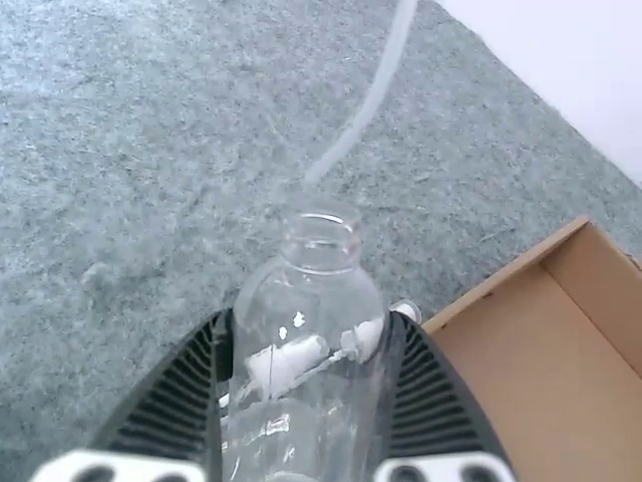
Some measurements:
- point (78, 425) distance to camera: 21.9 cm
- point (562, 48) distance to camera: 44.1 cm
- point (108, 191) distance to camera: 27.4 cm
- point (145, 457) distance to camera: 7.7 cm
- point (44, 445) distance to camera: 21.2 cm
